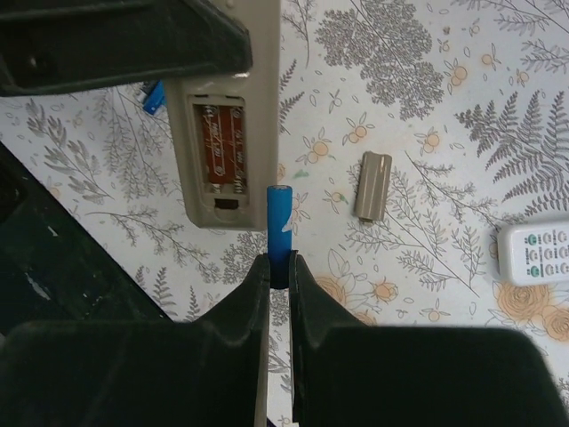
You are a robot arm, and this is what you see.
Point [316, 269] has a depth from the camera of 30.0 cm.
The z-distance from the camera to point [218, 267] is 30.2 cm.
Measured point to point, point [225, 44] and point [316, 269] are 21.3 cm apart.
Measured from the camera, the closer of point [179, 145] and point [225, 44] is point [225, 44].
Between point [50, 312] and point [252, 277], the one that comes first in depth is point [252, 277].
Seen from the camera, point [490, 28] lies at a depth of 28.6 cm.
